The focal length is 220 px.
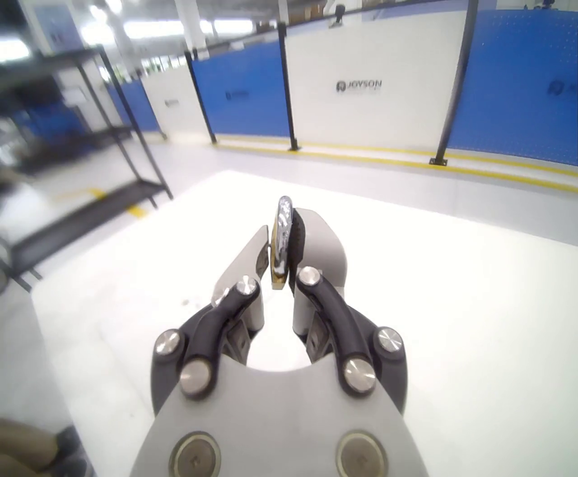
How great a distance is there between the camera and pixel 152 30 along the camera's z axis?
154.27 inches

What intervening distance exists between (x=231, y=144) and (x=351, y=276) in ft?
10.314

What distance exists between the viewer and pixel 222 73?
8.319ft

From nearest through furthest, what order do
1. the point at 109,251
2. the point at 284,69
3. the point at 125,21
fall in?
1. the point at 109,251
2. the point at 284,69
3. the point at 125,21

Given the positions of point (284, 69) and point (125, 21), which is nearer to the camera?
point (284, 69)

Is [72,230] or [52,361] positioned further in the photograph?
[72,230]

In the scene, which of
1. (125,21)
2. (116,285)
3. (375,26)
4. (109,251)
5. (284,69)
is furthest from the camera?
(125,21)

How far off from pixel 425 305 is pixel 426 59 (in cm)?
196.4

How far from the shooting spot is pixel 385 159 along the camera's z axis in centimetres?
191.1

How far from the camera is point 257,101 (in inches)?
98.43

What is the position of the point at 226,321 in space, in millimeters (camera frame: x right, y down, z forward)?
(-22, 34, 82)

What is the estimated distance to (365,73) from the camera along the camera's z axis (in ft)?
5.708

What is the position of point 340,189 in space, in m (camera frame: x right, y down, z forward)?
(0.446, -0.318, 1.704)

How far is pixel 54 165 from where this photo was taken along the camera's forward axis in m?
3.032

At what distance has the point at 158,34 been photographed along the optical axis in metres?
3.957

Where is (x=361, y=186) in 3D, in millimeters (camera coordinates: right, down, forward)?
(611, -345, 1690)

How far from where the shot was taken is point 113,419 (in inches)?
9.06

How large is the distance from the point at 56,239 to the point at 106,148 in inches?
138.42

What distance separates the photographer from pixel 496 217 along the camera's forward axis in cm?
118.7

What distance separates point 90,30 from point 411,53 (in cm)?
561.9

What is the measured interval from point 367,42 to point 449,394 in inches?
86.62

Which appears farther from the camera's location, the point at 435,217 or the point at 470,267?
the point at 435,217

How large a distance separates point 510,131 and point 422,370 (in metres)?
2.065
